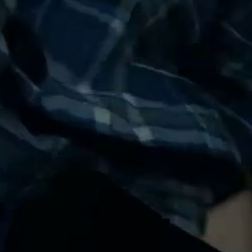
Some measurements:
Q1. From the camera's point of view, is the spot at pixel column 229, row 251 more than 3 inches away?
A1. Yep.

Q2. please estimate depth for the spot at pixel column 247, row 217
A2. 7.0 inches.

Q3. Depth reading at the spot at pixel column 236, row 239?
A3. 6.9 inches.

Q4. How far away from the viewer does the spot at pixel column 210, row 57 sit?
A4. 7.5 inches.

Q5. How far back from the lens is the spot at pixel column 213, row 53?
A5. 7.5 inches.

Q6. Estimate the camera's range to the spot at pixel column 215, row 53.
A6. 7.5 inches.

